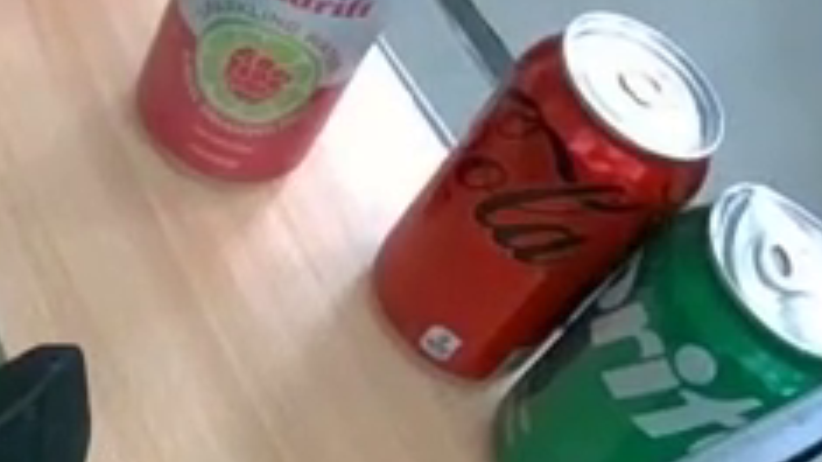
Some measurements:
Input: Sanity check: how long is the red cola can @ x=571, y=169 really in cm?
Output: My estimate is 12.8 cm.
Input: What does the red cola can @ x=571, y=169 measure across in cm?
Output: I'd say 5.9 cm.
